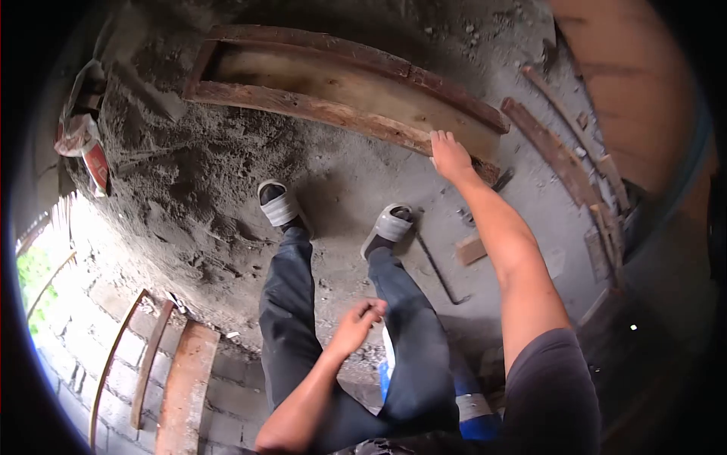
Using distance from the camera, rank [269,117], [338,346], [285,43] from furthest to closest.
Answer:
[269,117], [285,43], [338,346]

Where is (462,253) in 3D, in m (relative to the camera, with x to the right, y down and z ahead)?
(0.412, 0.115, 0.987)

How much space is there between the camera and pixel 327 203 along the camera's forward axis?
0.793 metres

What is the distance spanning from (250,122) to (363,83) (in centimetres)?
35.8

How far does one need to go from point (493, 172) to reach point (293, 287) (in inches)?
23.88

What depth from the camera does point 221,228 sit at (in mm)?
672

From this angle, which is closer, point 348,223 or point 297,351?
point 297,351

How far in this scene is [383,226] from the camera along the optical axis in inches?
30.82

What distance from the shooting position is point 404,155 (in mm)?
761

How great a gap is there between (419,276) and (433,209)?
329 mm

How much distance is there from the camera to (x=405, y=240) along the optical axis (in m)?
0.897

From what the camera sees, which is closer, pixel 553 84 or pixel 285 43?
pixel 285 43

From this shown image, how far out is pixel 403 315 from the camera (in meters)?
0.541

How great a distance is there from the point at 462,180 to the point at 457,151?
0.277 ft

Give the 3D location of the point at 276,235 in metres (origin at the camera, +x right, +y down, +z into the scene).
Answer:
(-0.344, 0.027, 0.797)

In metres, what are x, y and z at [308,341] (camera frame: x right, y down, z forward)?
(-0.126, 0.228, 0.417)

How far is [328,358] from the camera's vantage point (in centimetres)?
34.3

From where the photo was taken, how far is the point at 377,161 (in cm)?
75.6

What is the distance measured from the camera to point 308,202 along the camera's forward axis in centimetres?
77.9

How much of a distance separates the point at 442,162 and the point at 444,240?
53.2 centimetres

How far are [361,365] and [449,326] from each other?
1.965ft

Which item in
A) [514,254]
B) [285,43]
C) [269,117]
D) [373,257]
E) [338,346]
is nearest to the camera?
[514,254]
